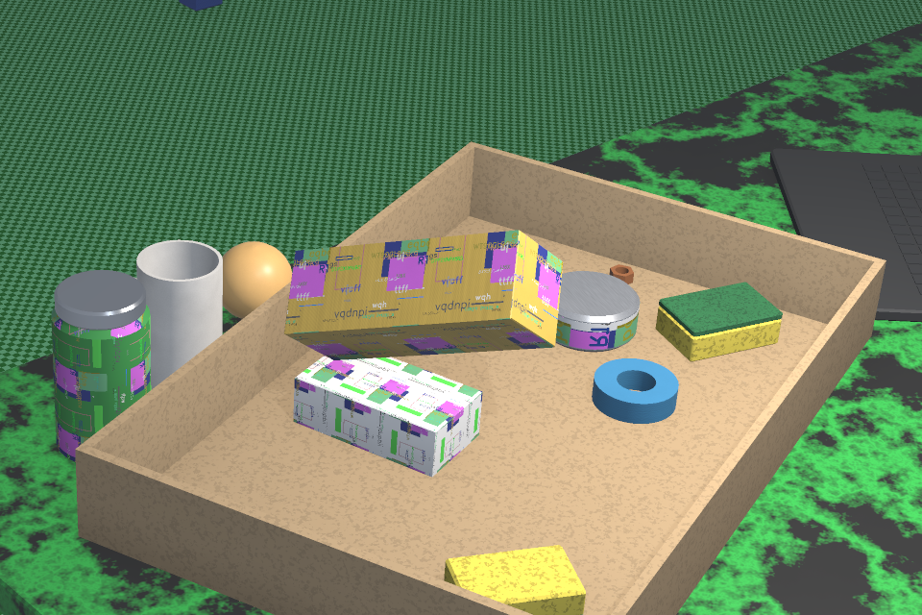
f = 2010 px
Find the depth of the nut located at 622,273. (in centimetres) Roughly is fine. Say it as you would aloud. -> One hundred eighty-one centimetres.
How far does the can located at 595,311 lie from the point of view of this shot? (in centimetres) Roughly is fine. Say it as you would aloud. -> One hundred sixty-eight centimetres.
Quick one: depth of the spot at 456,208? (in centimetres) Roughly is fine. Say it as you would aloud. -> One hundred eighty-six centimetres.
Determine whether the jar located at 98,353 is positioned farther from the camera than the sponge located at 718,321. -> No.
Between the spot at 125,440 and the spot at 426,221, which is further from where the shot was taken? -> The spot at 426,221.
